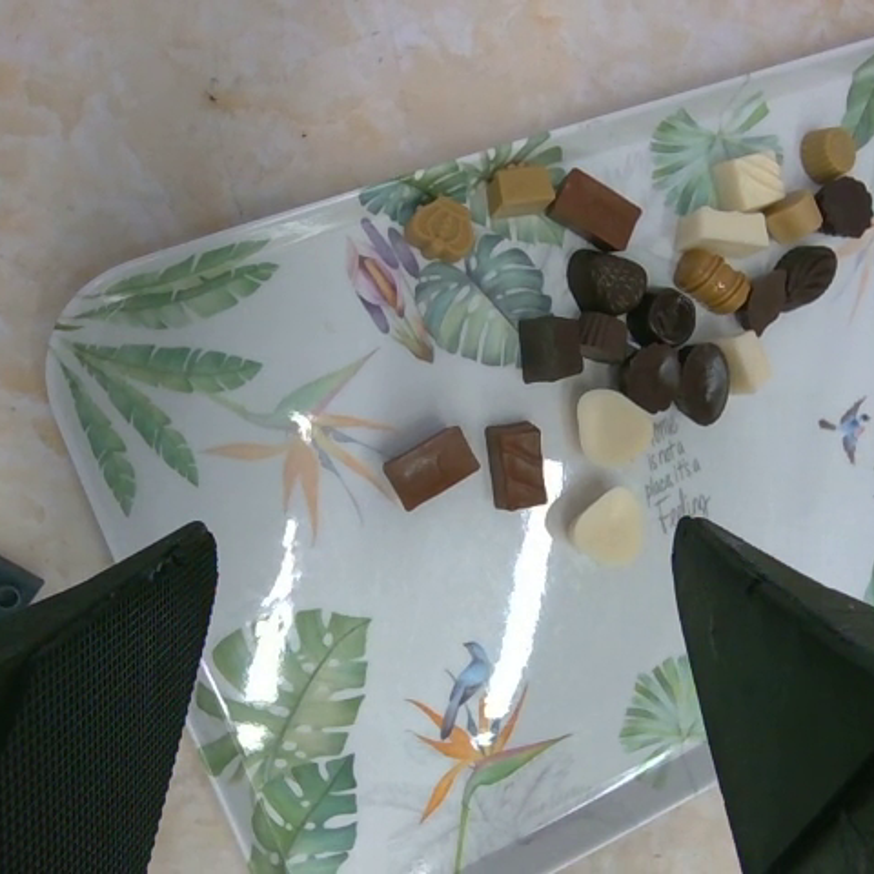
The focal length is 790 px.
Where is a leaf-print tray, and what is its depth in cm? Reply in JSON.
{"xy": [445, 718], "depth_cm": 34.6}
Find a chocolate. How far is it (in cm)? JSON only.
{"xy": [439, 463], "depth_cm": 31.7}
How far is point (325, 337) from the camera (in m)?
0.320
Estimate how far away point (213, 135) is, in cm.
30.7
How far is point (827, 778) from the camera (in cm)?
8.9
